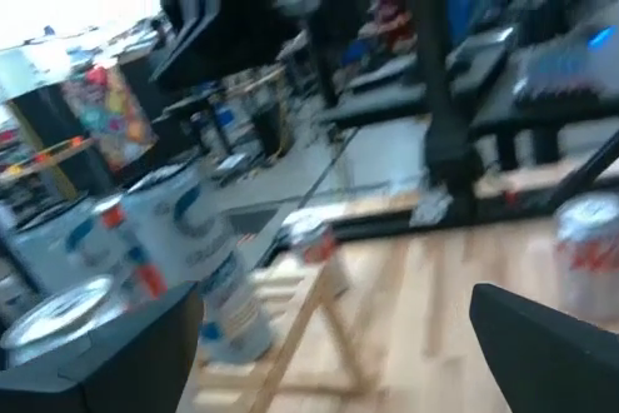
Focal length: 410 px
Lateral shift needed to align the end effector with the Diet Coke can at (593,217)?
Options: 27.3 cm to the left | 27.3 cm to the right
27.3 cm to the right
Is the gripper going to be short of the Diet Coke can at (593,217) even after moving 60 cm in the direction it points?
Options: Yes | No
No
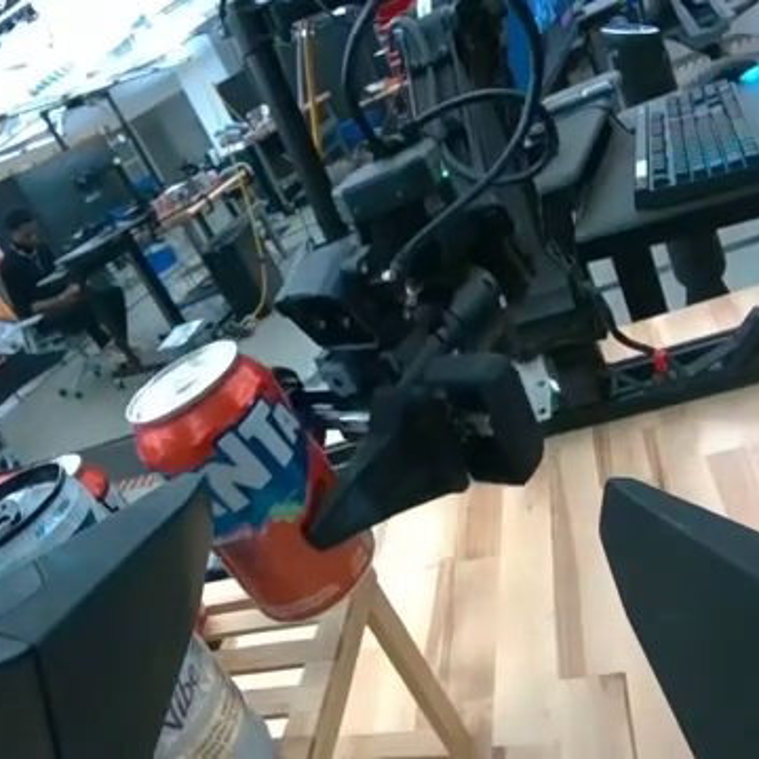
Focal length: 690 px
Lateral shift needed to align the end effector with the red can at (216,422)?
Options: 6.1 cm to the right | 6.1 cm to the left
6.1 cm to the left
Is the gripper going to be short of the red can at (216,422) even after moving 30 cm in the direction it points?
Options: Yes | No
No
